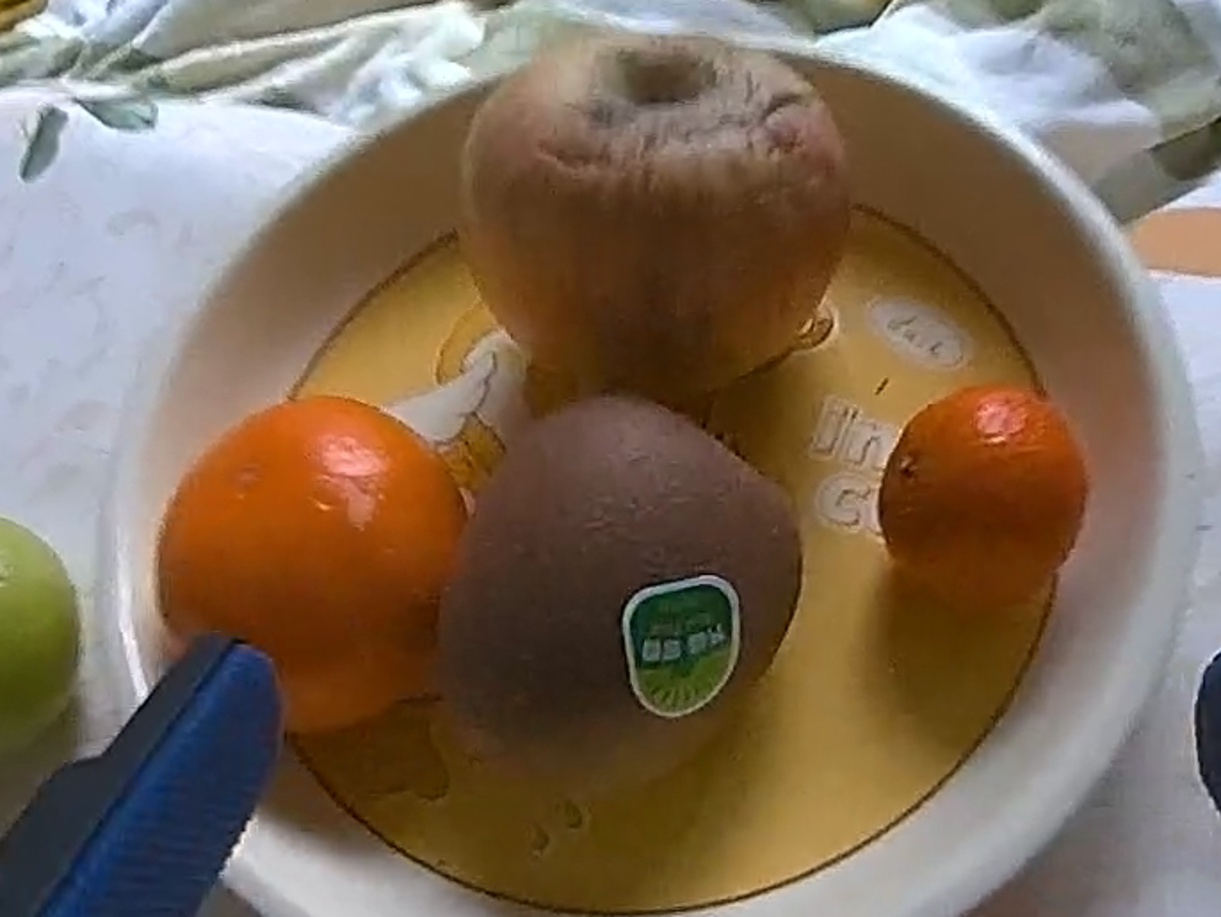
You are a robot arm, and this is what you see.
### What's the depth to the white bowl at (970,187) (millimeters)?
219 millimeters

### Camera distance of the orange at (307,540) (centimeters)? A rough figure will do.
16 centimeters

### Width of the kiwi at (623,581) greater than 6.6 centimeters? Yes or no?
no

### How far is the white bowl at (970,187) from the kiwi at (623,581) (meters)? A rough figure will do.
0.11 meters

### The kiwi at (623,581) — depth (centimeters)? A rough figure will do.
15 centimeters

